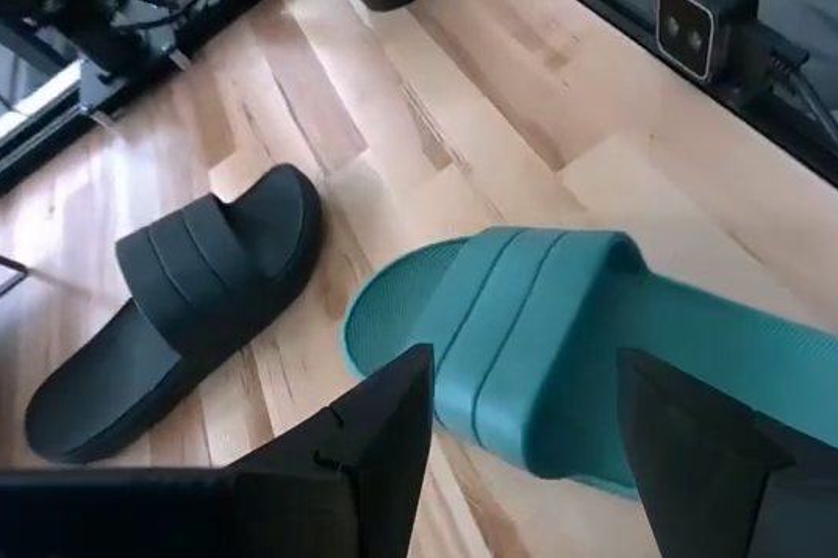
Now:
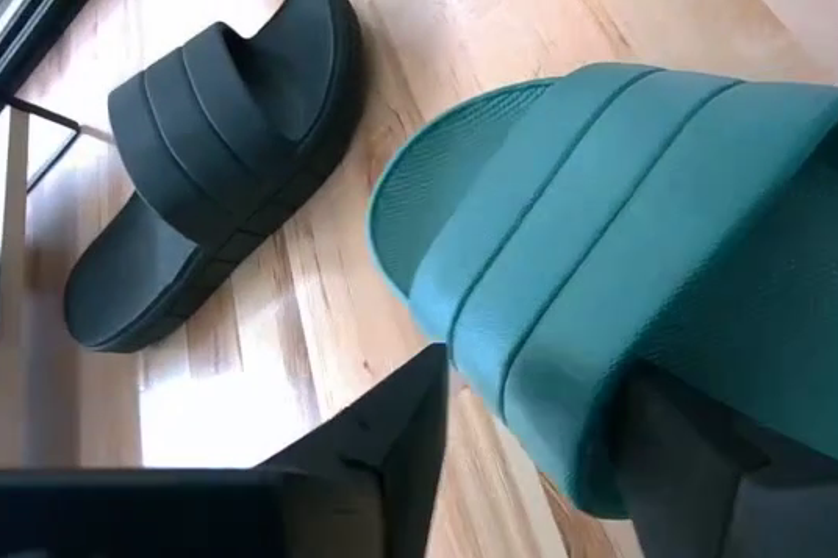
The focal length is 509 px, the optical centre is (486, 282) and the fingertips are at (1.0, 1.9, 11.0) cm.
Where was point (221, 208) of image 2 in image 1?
[209, 327]
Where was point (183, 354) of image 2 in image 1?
[145, 459]
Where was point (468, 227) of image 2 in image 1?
[429, 328]
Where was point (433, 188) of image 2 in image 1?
[395, 307]
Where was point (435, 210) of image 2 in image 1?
[397, 322]
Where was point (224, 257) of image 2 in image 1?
[201, 367]
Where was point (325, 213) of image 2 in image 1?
[290, 330]
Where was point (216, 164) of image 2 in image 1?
[211, 294]
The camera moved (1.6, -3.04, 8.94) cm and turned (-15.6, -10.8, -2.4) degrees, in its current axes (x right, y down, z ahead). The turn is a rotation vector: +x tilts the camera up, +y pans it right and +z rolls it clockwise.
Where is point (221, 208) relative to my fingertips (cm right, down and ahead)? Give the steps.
Match in image 1: (209, 327)
Lens distortion: small
Corrected for the turn = (209, 327) rotated by (15.6, 10.8, 2.4) degrees = (322, 180)
Shift in x = 322 - 221 = 101 px
Pixels from centre = 322 - 486 = -164 px
Depth = (focal length * move right - pixels from centre * move ahead) / shift = (509 * 1.6 - (-164) * 8.94) / 101 = (814.4 - (-1466.16)) / 101 = 2280.56 / 101 = 22.6 cm
Right of the camera = (x - centre x) * depth / focal length = (221 - 486) * 22.6 / 509 = -11.8 cm
Down from the camera = (y - centre y) * depth / focal length = (208 - 282) * 22.6 / 509 = -3.3 cm
Offset = (right, down, depth) - fingertips = (-11.8, -3.3, 22.6) - (1.0, 1.9, 11.0) = (-12.8, -5.2, 11.6) cm
Would the fingertips close on that exact spot? no
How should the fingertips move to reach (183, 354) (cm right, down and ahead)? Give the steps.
Match in image 1: (145, 459)
Lens distortion: small
Corrected for the turn = (145, 459) rotated by (15.6, 10.8, 2.4) degrees = (279, 294)
Shift in x = 279 - 183 = 96 px
Pixels from centre = 279 - 486 = -207 px
Depth = (focal length * move right - pixels from centre * move ahead) / shift = (509 * 1.6 - (-207) * 8.94) / 96 = (814.4 - (-1850.58)) / 96 = 2664.98 / 96 = 27.8 cm
Right of the camera ~ -16.8 cm
Down from the camera ~ 3.9 cm
Offset = (right, down, depth) - fingertips = (-16.8, 3.9, 27.8) - (1.0, 1.9, 11.0) = (-17.8, 2.0, 16.8) cm
Would the fingertips close on that exact spot? no
